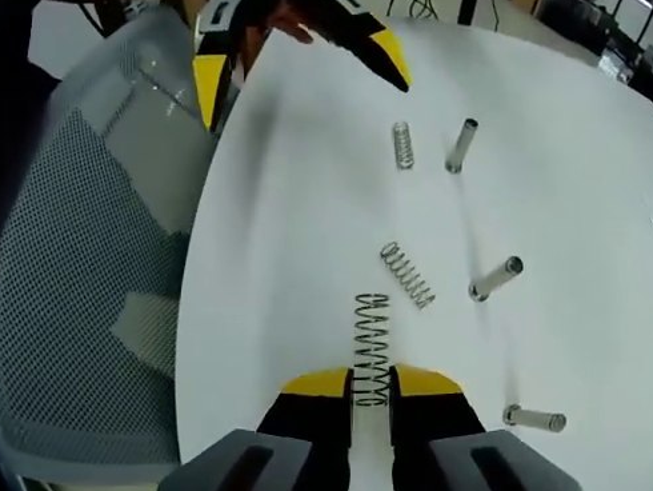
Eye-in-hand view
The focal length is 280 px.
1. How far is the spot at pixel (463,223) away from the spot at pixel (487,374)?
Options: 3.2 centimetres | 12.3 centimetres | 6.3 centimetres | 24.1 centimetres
12.3 centimetres
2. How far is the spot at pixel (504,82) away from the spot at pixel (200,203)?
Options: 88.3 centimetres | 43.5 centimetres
43.5 centimetres
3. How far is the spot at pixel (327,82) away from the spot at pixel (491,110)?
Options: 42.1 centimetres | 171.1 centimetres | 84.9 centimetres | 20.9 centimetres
20.9 centimetres
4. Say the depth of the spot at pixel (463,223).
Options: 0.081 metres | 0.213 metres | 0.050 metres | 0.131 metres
0.213 metres
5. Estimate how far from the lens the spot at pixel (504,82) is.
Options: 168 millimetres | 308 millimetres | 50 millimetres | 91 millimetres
308 millimetres
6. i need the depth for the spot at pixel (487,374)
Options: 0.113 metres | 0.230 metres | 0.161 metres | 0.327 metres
0.161 metres
